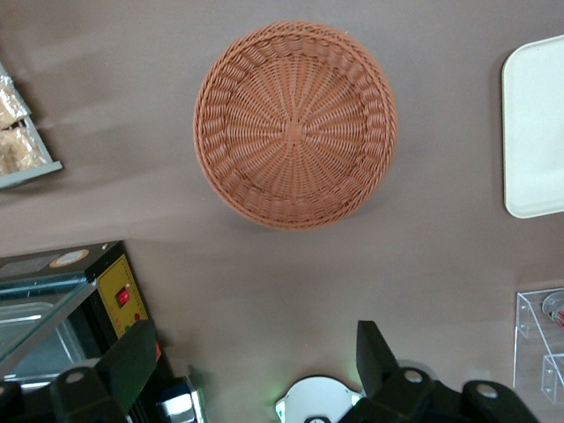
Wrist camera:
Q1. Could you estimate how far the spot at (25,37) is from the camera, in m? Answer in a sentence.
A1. Relative to the camera, the spot at (25,37) sits at a depth of 0.519 m.

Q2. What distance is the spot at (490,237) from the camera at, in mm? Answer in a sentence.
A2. The camera sees the spot at (490,237) at a depth of 587 mm.

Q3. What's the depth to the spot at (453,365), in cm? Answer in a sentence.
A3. Looking through the camera, the spot at (453,365) is about 68.5 cm away.

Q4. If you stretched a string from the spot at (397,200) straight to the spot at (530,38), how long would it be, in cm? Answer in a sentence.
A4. Going straight from the spot at (397,200) to the spot at (530,38) covers 29.0 cm.

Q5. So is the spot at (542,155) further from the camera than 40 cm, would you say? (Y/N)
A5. Y.

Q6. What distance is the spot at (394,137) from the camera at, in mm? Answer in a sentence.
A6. The camera is separated from the spot at (394,137) by 480 mm.

